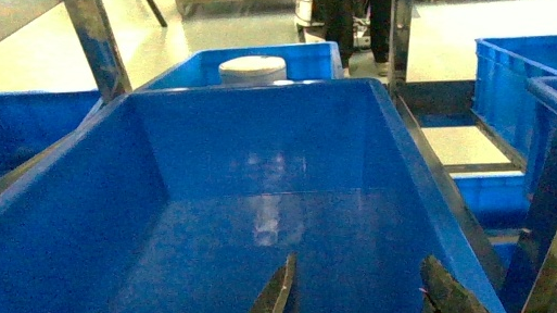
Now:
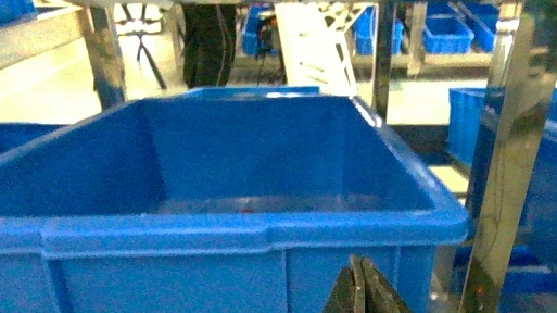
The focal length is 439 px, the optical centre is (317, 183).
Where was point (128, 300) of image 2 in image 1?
out of view
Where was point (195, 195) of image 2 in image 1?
[202, 193]
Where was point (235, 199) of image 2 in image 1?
[244, 199]
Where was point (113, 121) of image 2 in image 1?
[100, 134]
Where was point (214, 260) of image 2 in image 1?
out of view
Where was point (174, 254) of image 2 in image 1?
out of view
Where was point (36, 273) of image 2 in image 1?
out of view
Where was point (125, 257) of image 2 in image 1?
out of view
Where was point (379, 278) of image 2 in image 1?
on the gripper
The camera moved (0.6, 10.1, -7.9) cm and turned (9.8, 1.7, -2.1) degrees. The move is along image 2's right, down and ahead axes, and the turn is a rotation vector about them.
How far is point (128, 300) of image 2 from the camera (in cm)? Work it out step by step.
Match in image 1: out of view, so can't triangulate
Estimated depth: about 25.3 cm
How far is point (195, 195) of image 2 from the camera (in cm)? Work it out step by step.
Match in image 1: (202, 193)
Lens distortion: small
With the camera's turn undone = (202, 193) rotated by (-9.8, -1.7, 2.1) degrees = (184, 265)
Shift in y = 265 - 195 = 70 px
Pixels from centre = 265 - 183 = 82 px
Depth = (focal length * move down - pixels from centre * move ahead) / shift = (439 * 10.1 - 82 * (-7.9)) / 70 = (4433.9 - (-647.8)) / 70 = 5081.7 / 70 = 72.6 cm
